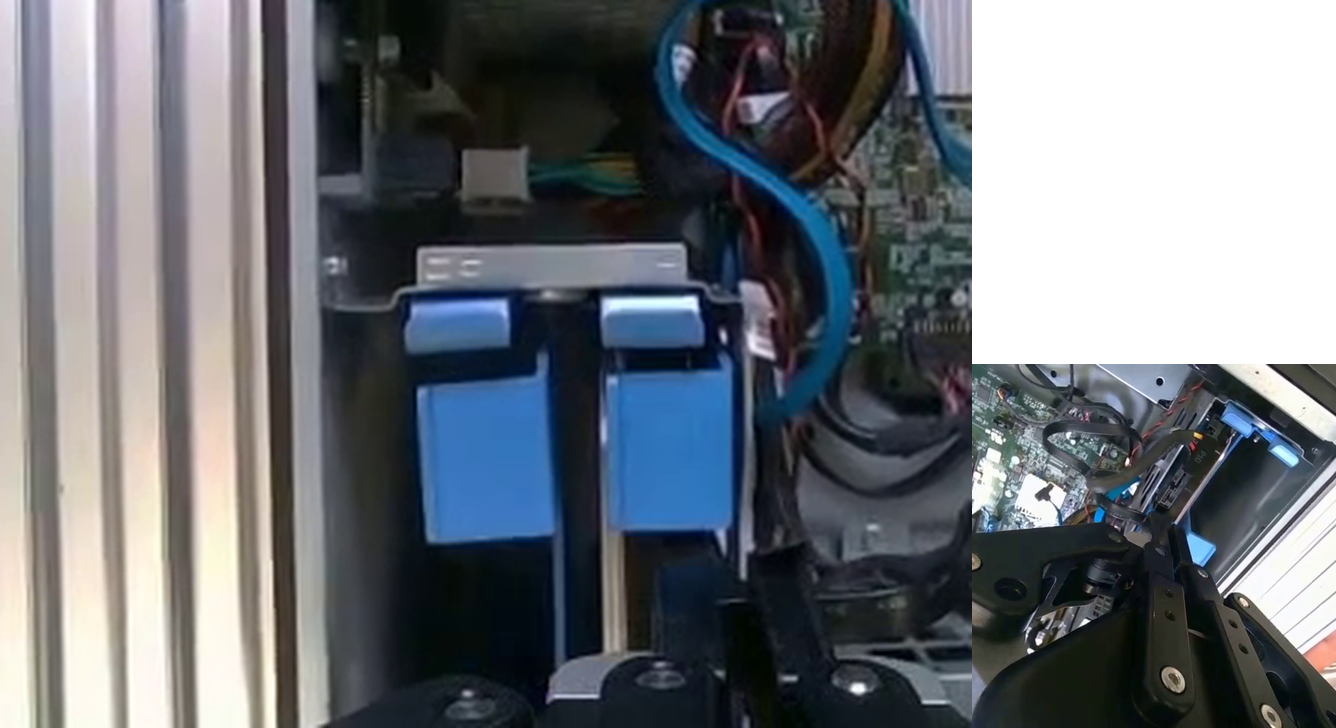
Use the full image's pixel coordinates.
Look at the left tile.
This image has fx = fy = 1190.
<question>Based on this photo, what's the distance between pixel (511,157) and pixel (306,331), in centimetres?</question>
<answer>About 7.8 centimetres apart.</answer>
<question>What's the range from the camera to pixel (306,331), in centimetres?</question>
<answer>The camera is 18.6 centimetres from pixel (306,331).</answer>
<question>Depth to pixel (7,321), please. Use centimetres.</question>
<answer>That's 35.8 centimetres.</answer>
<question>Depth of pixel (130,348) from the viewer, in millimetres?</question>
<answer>Around 357 millimetres.</answer>
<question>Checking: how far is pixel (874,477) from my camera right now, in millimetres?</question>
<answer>Pixel (874,477) sits about 337 millimetres away.</answer>
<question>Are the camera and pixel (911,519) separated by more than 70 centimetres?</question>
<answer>No.</answer>
